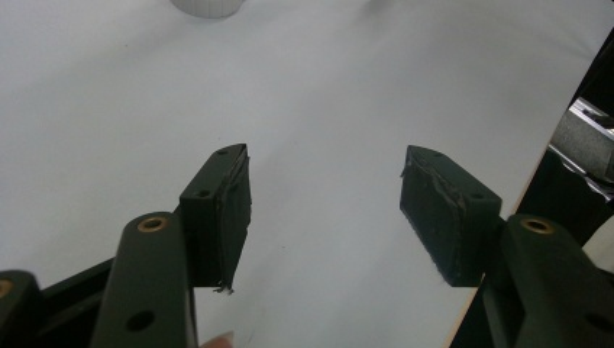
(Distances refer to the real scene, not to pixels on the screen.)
[INFO] d(point (162, 315), point (178, 184)): 5.4 inches
[INFO] distant one of point (22, 183), point (162, 315): point (22, 183)
[INFO] point (145, 157) z-depth: 7.2 inches
[INFO] point (22, 183) → point (145, 157) length: 2.3 inches
